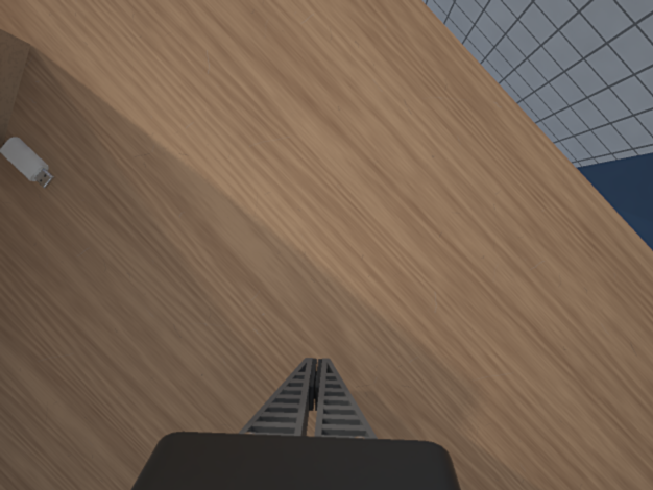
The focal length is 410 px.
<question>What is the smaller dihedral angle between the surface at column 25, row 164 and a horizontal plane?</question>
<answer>around 0°</answer>
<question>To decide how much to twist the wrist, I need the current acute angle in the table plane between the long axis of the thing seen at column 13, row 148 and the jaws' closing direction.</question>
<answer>around 43°</answer>
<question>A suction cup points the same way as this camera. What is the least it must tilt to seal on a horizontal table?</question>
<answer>around 6°</answer>
